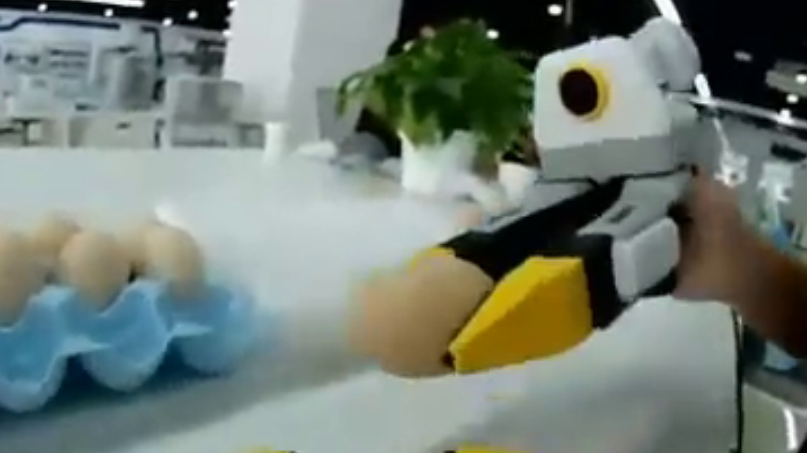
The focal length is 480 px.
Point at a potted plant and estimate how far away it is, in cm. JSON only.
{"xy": [451, 91], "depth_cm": 78.8}
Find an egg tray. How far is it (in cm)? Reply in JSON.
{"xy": [16, 363], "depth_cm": 14.4}
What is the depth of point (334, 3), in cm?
342.3
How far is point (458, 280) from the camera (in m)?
0.15
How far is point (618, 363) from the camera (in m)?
0.28
